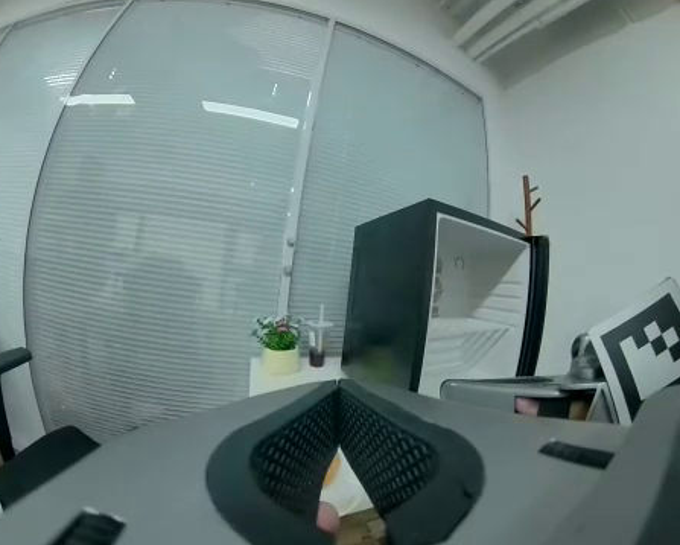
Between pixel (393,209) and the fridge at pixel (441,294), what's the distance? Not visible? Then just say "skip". Approximately 17.6 in
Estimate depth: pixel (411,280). Approximately 16.8 in
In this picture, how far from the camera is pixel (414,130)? Approximately 38.9 in
